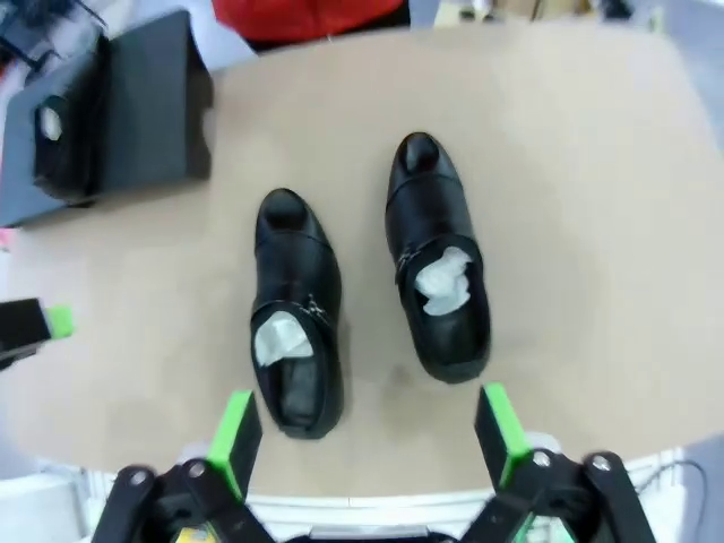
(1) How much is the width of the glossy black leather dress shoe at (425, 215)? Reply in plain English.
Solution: The estimated width of the glossy black leather dress shoe at (425, 215) is 78 mm.
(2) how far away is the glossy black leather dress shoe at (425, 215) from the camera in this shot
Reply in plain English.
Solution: Seen from the camera, the glossy black leather dress shoe at (425, 215) lies at a depth of 383 mm.
